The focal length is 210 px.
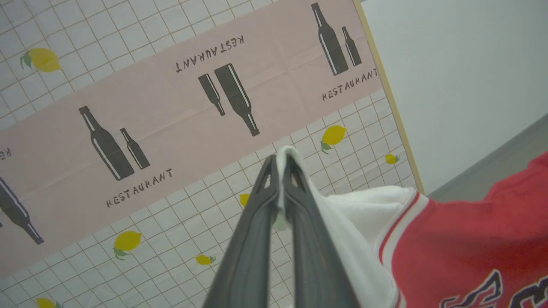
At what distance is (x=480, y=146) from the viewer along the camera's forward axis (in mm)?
864

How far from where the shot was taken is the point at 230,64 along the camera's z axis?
18.97 inches

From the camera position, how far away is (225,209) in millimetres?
525

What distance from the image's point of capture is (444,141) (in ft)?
2.71

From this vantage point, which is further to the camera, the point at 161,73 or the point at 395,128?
the point at 395,128

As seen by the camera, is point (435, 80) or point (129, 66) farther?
point (435, 80)

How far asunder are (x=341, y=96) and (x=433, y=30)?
0.57 m

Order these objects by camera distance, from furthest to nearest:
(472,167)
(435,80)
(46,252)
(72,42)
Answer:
(472,167), (435,80), (46,252), (72,42)

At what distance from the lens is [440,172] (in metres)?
0.84

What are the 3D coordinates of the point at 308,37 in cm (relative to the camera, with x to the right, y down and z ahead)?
(8.6, -26.8, 50.6)

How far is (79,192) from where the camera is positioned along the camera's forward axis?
17.96 inches

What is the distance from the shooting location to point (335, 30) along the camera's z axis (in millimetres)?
516

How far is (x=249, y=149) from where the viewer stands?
1.691 ft

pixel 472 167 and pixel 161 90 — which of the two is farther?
pixel 472 167

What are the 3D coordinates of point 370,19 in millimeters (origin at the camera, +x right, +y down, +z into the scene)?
(334, -440, 704)

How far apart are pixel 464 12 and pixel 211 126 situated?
1.05 m

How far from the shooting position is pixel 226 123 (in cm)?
49.7

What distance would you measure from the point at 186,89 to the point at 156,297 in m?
0.54

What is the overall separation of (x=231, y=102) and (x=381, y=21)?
2.042 ft

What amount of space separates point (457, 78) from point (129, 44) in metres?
1.10

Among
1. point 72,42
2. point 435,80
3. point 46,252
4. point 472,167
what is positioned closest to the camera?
point 72,42

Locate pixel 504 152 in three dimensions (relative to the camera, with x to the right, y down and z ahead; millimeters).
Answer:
(1055, 29, 895)

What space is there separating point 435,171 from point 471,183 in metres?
0.21
